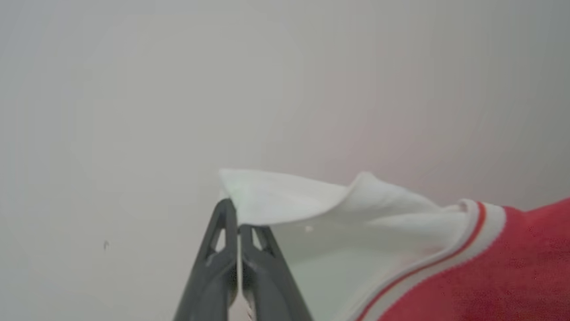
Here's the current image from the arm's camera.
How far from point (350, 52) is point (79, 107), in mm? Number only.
245

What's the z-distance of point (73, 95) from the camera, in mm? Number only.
251

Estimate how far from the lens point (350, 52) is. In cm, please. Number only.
30.5

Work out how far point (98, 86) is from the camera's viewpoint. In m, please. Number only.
0.256

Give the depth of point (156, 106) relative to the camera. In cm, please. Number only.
27.0

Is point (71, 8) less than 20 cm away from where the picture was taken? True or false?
False.

